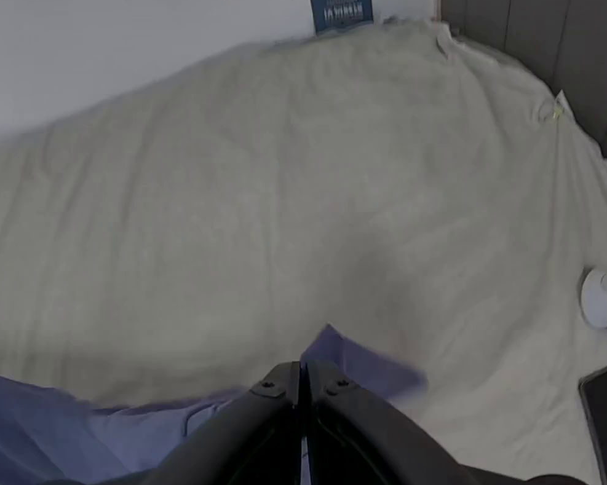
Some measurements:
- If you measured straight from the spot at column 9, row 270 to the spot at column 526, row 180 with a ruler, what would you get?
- 33.8 in.
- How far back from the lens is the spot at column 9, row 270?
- 19.4 in.
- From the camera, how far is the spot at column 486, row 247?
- 14.7 in.
